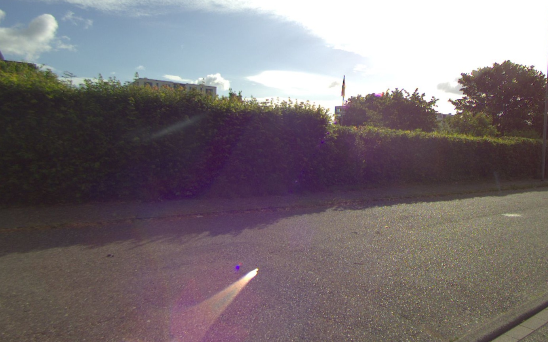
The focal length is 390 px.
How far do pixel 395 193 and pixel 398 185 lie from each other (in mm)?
2117

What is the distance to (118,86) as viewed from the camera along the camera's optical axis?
317 inches

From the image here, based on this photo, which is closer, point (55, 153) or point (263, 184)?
point (55, 153)

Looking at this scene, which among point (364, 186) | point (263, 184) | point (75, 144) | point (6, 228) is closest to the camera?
point (6, 228)

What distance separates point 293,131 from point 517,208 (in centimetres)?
609

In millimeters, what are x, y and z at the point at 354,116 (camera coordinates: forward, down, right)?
(45526, -6218, 9499)

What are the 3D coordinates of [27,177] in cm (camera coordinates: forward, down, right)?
(735, 10, -434)

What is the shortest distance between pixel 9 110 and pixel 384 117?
88.6 ft

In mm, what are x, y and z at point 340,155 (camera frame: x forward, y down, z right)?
(11792, -443, 2032)

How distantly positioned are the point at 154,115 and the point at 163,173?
1.21 m

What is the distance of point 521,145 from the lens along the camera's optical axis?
733 inches

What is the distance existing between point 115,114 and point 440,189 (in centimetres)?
982

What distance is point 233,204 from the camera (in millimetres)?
8133

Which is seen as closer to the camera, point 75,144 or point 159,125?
point 75,144

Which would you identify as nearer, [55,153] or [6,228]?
[6,228]

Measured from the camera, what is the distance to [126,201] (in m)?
8.12

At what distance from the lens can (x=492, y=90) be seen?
34816 mm

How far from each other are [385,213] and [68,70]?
6739 millimetres

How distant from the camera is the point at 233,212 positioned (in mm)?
7849

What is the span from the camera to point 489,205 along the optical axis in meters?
9.94

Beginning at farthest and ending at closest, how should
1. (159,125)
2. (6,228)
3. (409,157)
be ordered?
(409,157) > (159,125) > (6,228)

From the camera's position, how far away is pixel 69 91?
767 centimetres

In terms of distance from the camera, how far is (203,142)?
9066 millimetres
